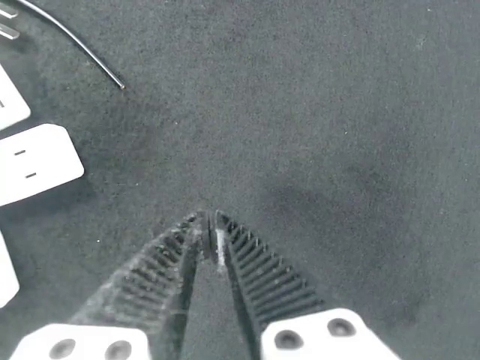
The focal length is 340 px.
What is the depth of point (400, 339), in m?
0.246
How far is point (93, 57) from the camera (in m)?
0.191
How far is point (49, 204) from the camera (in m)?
0.188
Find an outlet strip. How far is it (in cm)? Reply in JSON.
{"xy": [39, 157], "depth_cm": 16.9}
